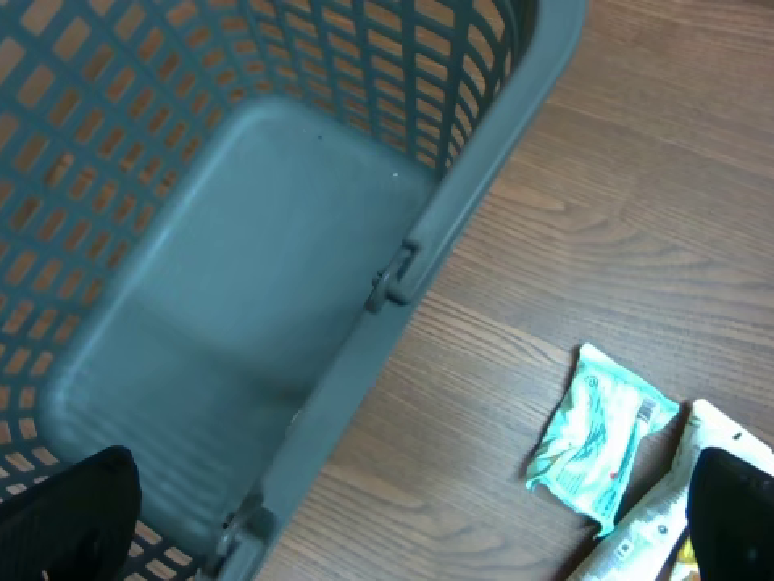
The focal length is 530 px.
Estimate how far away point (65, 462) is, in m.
0.423
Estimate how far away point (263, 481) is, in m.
0.174
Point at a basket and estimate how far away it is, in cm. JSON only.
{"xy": [178, 163], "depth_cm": 45.2}
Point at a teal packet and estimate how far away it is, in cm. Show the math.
Position in the image: (615, 409)
Edge pixels: (562, 501), (633, 373)
Span in pixels = √((633 - 562)² + (501 - 373)²) = 146 px
Physical span ≈ 11.6 cm
Depth = focal length · physical span / span in pixels = 530 · 11.6 / 146 = 42.1 cm
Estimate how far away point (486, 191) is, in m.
0.186
